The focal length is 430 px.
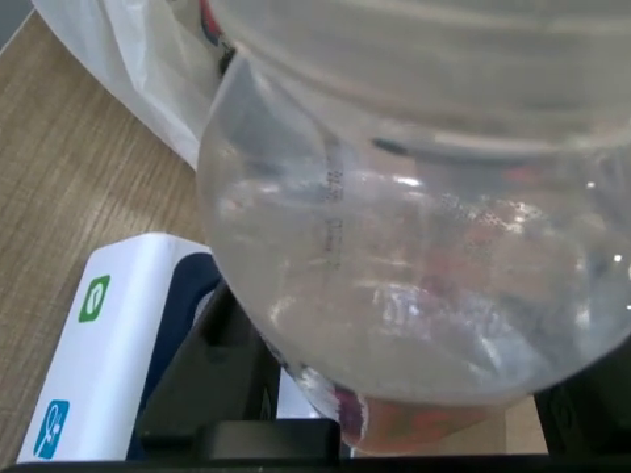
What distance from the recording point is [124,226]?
0.20m

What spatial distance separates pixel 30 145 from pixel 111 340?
9.4 centimetres

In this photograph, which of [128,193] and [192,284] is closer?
[192,284]

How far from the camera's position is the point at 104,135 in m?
0.21

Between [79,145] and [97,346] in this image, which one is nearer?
[97,346]

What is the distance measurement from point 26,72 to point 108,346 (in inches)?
4.89

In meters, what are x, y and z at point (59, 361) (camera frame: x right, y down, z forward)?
(-0.092, 0.046, 0.163)

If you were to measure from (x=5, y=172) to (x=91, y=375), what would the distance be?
89mm

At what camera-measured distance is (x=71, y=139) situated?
19.5 cm

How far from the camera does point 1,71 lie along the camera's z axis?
0.18m

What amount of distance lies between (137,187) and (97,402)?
0.11 meters

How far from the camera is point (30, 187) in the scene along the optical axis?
7.10 inches

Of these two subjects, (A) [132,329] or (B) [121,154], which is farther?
(B) [121,154]

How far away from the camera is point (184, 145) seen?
202mm

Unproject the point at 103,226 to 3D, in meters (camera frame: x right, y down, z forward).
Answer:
(-0.093, -0.004, 0.197)

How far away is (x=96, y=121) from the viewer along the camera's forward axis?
205 millimetres

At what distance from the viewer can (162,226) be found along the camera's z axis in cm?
21.6
